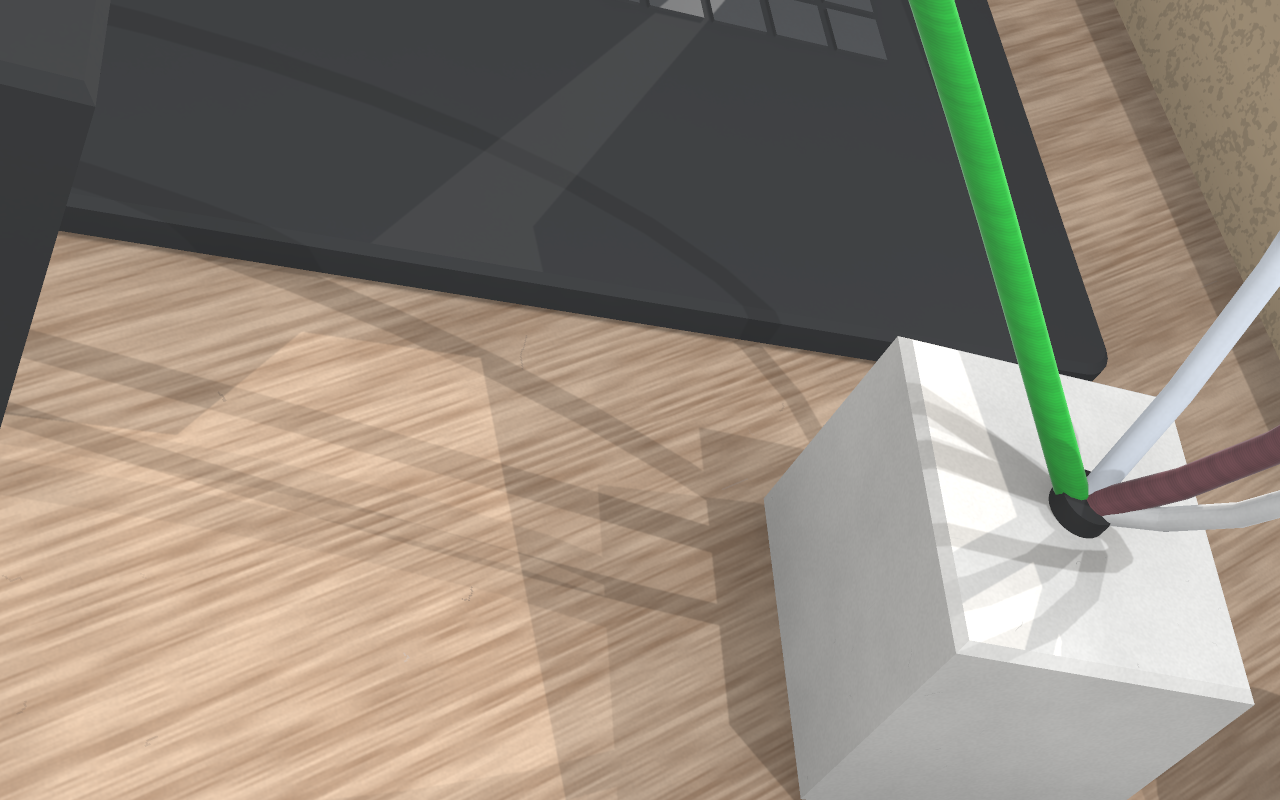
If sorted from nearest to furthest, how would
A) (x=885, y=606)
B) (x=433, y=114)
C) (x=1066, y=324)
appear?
(x=885, y=606), (x=433, y=114), (x=1066, y=324)

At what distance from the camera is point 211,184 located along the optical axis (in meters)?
0.424

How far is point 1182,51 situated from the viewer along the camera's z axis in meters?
0.613

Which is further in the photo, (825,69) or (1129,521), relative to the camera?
(825,69)

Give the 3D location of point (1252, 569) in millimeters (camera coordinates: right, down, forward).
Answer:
(157, 44, 508)

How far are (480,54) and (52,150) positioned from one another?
0.240 metres

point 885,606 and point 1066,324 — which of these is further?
point 1066,324

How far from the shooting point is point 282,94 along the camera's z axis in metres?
0.449

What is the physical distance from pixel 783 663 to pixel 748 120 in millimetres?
155

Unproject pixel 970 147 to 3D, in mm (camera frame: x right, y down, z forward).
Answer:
(56, -43, 333)

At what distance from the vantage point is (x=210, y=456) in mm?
398

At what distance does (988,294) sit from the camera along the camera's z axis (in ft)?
1.673

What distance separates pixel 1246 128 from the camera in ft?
1.919

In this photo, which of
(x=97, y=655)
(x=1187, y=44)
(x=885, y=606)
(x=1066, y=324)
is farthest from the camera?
(x=1187, y=44)

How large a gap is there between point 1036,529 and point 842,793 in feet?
0.225

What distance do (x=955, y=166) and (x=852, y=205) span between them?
0.044 meters

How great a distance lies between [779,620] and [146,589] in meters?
0.136

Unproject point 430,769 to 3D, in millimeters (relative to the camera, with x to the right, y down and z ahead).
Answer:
(-40, 70, 377)

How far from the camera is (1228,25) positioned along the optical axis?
0.595m

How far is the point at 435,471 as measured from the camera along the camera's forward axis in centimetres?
41.9

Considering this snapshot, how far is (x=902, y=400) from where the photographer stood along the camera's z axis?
0.398 m

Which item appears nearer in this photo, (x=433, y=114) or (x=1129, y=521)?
(x=1129, y=521)
